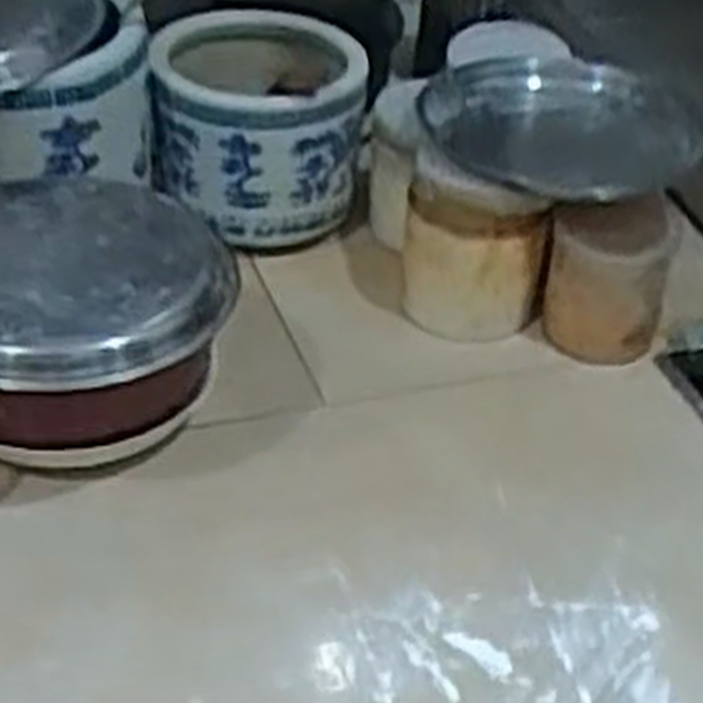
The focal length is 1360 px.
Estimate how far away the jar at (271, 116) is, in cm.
101.7
